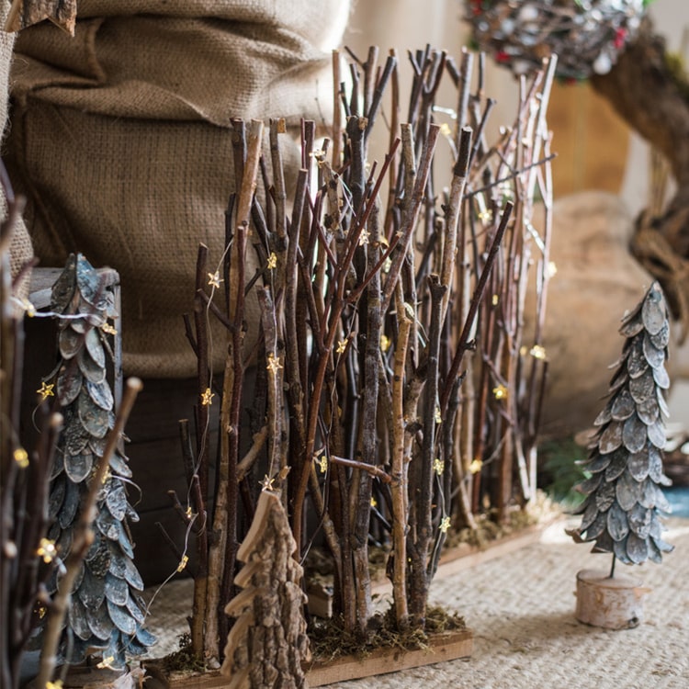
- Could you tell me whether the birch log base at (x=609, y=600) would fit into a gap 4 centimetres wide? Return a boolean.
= false
